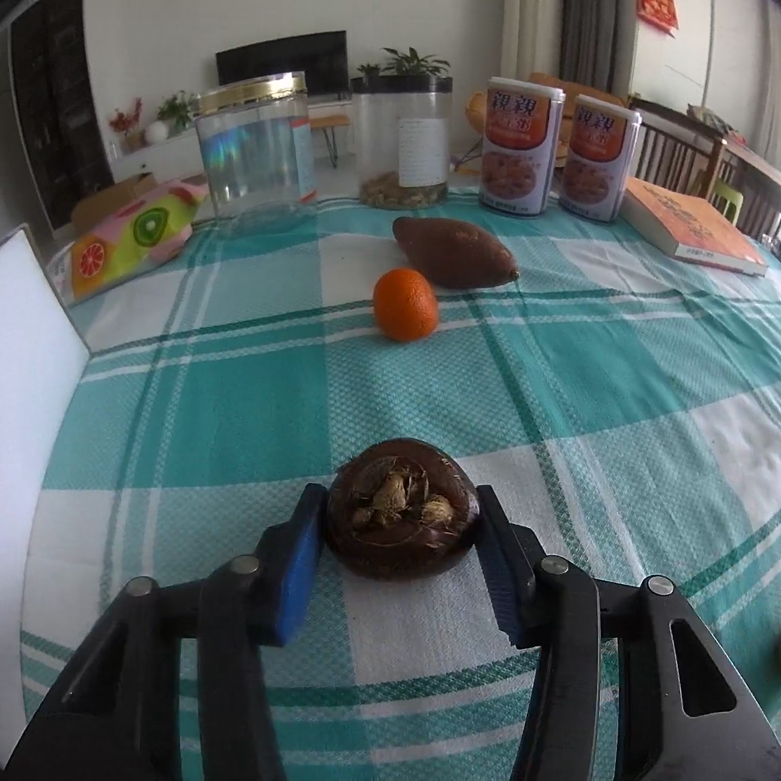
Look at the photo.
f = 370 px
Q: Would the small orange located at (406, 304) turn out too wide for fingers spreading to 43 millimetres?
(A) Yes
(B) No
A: B
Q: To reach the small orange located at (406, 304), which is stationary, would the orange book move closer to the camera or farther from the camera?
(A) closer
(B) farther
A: A
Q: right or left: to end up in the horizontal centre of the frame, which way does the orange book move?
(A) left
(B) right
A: A
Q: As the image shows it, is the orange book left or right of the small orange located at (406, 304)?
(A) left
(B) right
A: B
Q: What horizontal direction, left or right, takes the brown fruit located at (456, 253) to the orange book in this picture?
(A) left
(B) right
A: B
